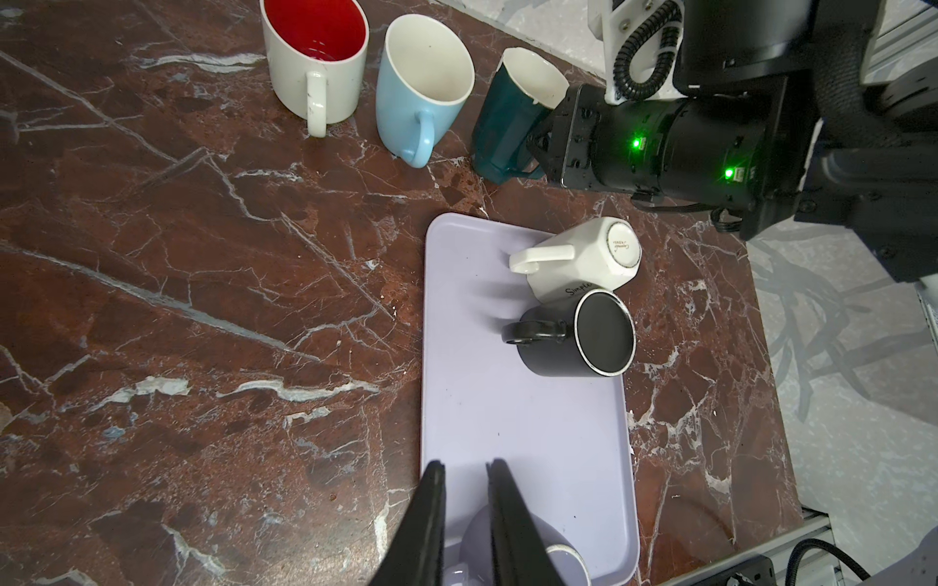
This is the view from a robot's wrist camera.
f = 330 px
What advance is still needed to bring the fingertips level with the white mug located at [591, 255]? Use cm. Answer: About 24.4cm along the axis.
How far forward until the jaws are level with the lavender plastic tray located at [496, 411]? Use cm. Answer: The lavender plastic tray located at [496, 411] is 20.3cm ahead.
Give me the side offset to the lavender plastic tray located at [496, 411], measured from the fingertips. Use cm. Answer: For the lavender plastic tray located at [496, 411]: 3.5cm right.
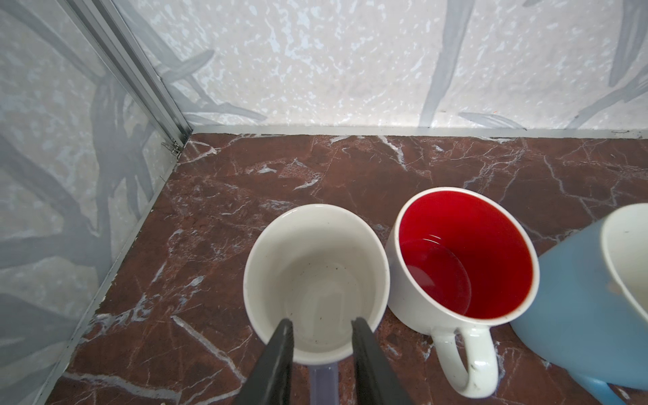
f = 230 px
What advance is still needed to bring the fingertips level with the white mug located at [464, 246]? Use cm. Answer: About 8.9cm along the axis.
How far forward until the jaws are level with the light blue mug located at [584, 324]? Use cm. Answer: The light blue mug located at [584, 324] is 1.9cm ahead.
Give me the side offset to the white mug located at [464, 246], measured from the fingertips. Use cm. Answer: For the white mug located at [464, 246]: 11.8cm right.
